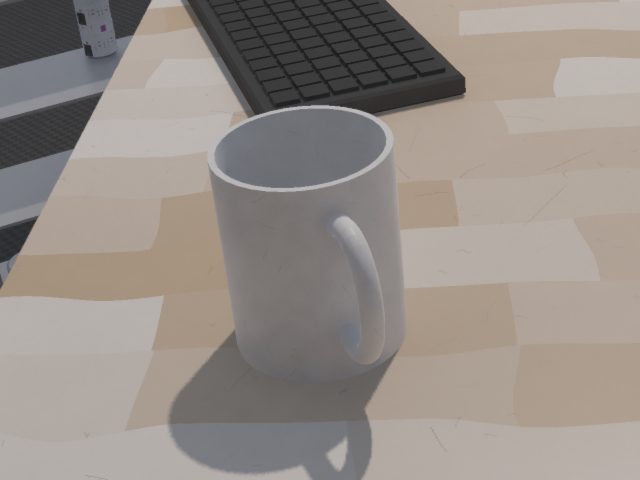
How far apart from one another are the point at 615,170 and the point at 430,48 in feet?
0.606

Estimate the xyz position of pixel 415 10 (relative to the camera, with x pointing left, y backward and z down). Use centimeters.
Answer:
(-7.1, -91.0, -17.0)

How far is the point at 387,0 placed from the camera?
93.4 centimetres

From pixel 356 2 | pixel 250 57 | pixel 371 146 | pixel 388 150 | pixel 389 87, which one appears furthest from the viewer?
pixel 356 2

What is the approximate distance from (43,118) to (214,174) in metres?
2.178

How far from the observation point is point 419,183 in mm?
684

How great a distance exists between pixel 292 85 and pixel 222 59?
0.321ft

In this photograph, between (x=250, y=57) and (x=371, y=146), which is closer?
(x=371, y=146)

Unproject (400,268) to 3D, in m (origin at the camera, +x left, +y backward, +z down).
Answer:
(-0.036, -0.544, 0.013)

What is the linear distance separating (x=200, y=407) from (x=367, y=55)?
0.349m

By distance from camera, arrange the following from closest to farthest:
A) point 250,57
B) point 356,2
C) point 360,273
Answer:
1. point 360,273
2. point 250,57
3. point 356,2

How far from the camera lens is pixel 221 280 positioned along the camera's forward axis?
2.028 ft

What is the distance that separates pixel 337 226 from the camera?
1.602ft

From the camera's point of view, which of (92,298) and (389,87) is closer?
(92,298)

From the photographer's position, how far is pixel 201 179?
2.341 feet

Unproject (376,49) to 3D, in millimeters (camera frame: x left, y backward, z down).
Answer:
(-37, -810, -125)

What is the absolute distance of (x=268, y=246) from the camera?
0.506 meters

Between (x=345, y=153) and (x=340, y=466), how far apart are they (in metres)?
0.148

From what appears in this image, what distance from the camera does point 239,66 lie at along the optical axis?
0.816 m

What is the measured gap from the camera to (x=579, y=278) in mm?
588

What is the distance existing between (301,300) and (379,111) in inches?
10.80

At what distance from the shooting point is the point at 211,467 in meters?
0.498
